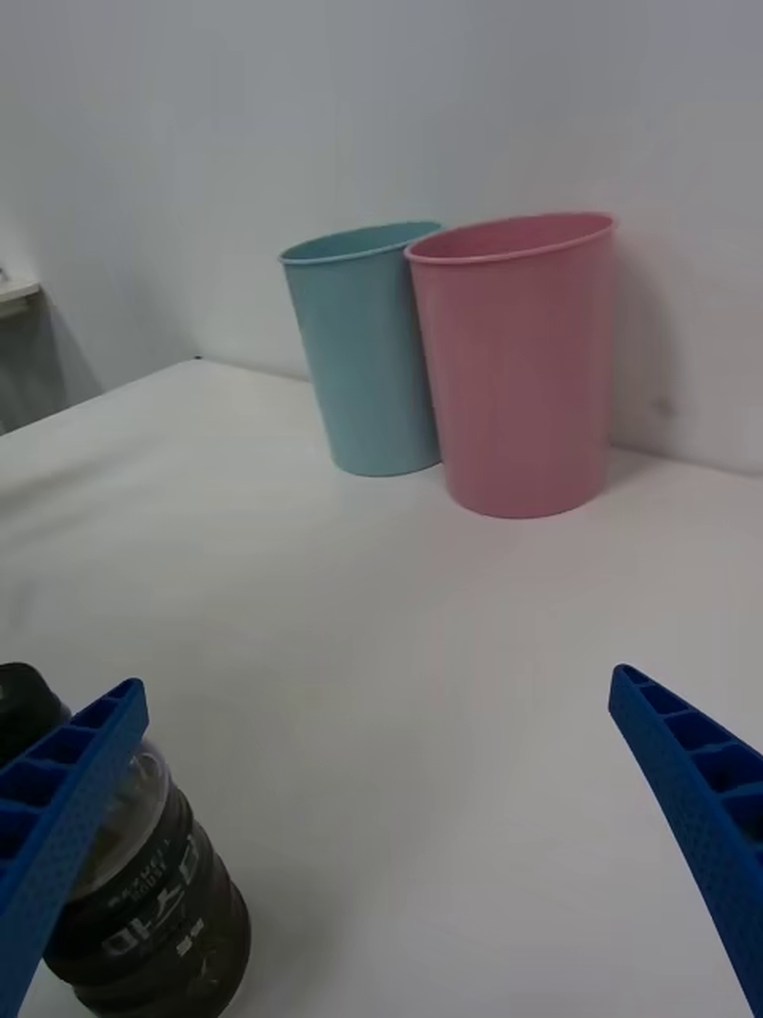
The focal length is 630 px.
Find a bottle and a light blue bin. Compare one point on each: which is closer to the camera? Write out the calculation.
Bottle: at (151, 910), depth: about 21.9 cm
Light blue bin: at (356, 309), depth: about 55.9 cm
Depths: 21.9 < 55.9
Answer: bottle
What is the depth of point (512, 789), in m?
0.33
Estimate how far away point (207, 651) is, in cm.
47.0
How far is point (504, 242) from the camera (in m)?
0.56
